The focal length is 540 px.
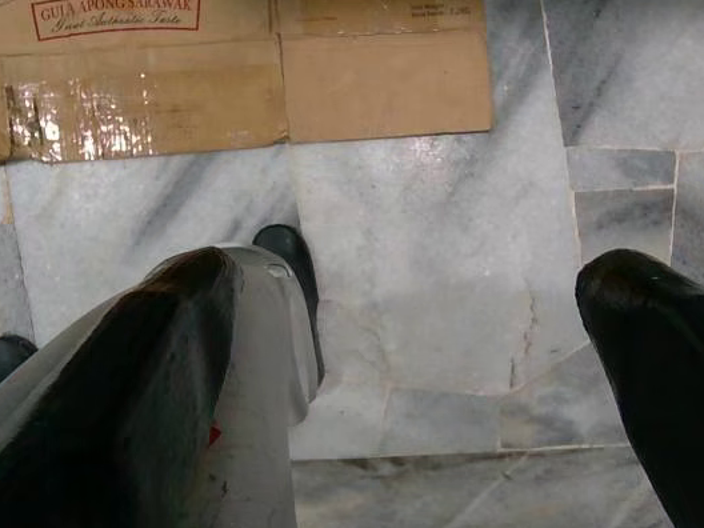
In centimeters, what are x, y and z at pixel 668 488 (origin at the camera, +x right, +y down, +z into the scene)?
(4.5, 3.2, 7.6)

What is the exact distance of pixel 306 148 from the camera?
0.598 meters

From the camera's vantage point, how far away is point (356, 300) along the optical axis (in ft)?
2.020

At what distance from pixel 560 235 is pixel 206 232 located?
402 millimetres

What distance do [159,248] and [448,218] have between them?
0.325 meters

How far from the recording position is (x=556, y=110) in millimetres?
595

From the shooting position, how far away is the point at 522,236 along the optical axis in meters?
0.608

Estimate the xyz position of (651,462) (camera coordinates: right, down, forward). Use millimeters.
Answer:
(45, 30, 80)

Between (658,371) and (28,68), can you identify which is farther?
(28,68)

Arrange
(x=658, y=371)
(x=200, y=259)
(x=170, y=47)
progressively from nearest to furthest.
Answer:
(x=658, y=371) < (x=200, y=259) < (x=170, y=47)

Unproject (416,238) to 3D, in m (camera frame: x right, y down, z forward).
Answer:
(0.074, -0.030, 0.609)

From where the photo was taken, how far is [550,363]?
2.047 feet

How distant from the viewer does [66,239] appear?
0.608 m

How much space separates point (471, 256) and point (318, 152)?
0.209m

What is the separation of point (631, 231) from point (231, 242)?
458 mm

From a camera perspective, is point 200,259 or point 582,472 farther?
point 582,472

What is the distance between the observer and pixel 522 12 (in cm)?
58.7

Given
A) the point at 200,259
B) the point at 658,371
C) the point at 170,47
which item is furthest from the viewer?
the point at 170,47

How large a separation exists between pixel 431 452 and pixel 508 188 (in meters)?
0.320

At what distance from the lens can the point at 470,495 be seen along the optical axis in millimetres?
642

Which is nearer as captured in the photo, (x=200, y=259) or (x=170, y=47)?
(x=200, y=259)

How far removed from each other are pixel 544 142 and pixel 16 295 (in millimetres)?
613

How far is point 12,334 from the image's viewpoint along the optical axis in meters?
0.618
